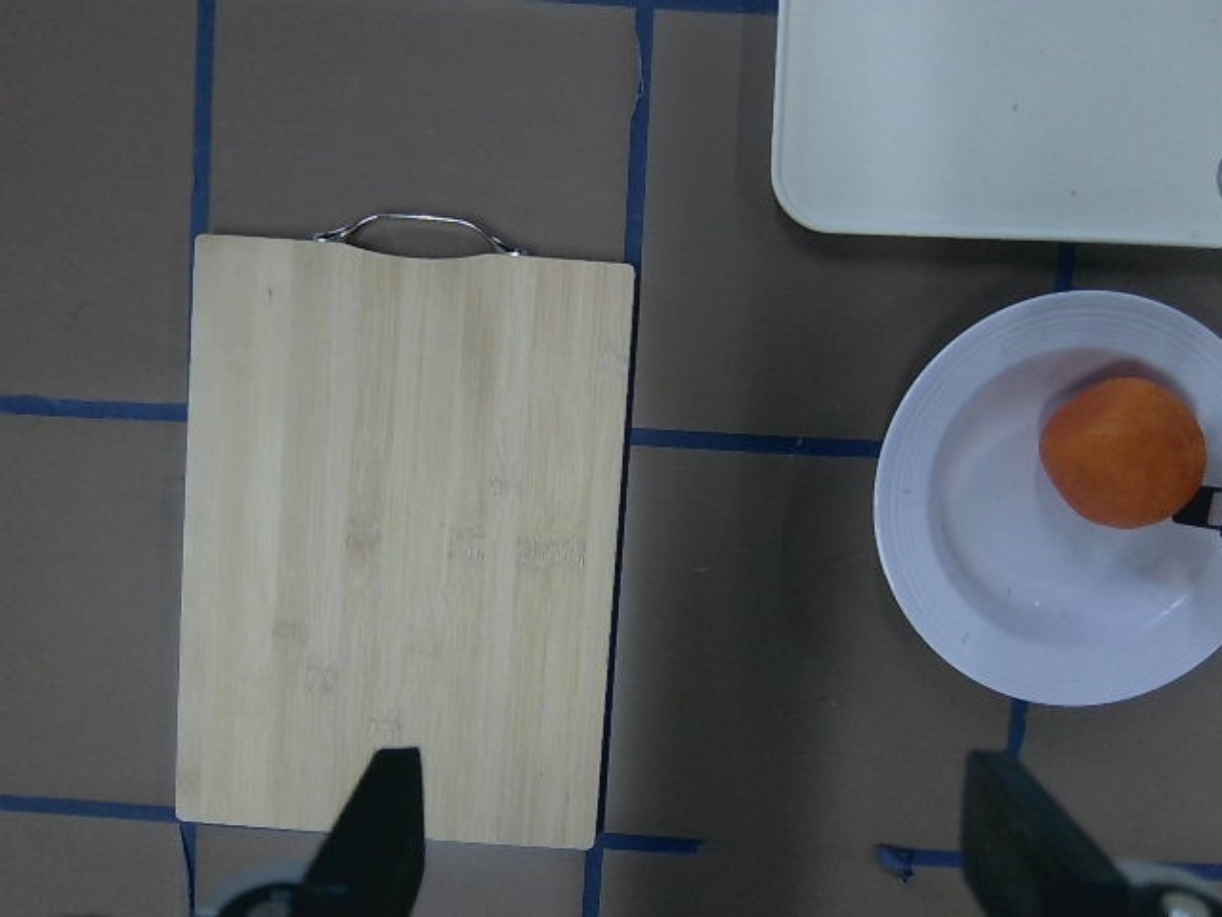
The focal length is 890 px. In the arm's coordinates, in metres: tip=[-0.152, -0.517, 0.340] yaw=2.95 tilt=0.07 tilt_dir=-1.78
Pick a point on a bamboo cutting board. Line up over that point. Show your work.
Bamboo cutting board: pixel (405, 425)
Spot straight below the gripper: (642, 539)
Gap right in the picture ≈ -0.131 m
Gap up in the picture ≈ 0.068 m
Picture right, in the arm's axes = (cos(yaw), sin(yaw)) = (cos(2.95), sin(2.95)) = (-0.982, 0.190)
Picture up, in the arm's axes = (-sin(yaw), cos(yaw)) = (-0.190, -0.982)
Move = gap right × picture right + gap up × picture up = -0.131 × (-0.982, 0.190) + 0.068 × (-0.190, -0.982) = (0.116, -0.092) m
New position = tip + move = (-0.152, -0.517) + (0.116, -0.092) = (-0.036, -0.609) m
Length of the move = √(0.116² + (-0.092)²) = 0.148 m
Already lined up (within 0.02 m)? 0.148 ≥ 0.02, so no
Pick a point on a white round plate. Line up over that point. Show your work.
White round plate: pixel (1054, 606)
Spot straight below the gripper: (642, 539)
Gap right in the picture ≈ 0.231 m
Gap up in the picture ≈ -0.043 m
Picture right, in the arm's axes = (cos(yaw), sin(yaw)) = (cos(2.95), sin(2.95)) = (-0.982, 0.190)
Picture up, in the arm's axes = (-sin(yaw), cos(yaw)) = (-0.190, -0.982)
Move = gap right × picture right + gap up × picture up = 0.231 × (-0.982, 0.190) + (-0.043) × (-0.190, -0.982) = (-0.219, 0.086) m
New position = tip + move = (-0.152, -0.517) + (-0.219, 0.086) = (-0.371, -0.431) m
Length of the move = √((-0.219)² + 0.086²) = 0.235 m
Already lined up (within 0.02 m)? 0.235 ≥ 0.02, so no
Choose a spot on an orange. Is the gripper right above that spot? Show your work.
Orange: pixel (1121, 447)
Spot straight below the gripper: (642, 539)
Gap right in the picture ≈ 0.240 m
Gap up in the picture ≈ 0.048 m
Picture right, in the arm's axes = (cos(yaw), sin(yaw)) = (cos(2.95), sin(2.95)) = (-0.982, 0.190)
Picture up, in the arm's axes = (-sin(yaw), cos(yaw)) = (-0.190, -0.982)
Move = gap right × picture right + gap up × picture up = 0.240 × (-0.982, 0.190) + 0.048 × (-0.190, -0.982) = (-0.245, -0.002) m
New position = tip + move = (-0.152, -0.517) + (-0.245, -0.002) = (-0.397, -0.519) m
Length of the move = √((-0.245)² + (-0.002)²) = 0.245 m
Lined up (within 0.02 m)? 0.245 ≥ 0.02, so no
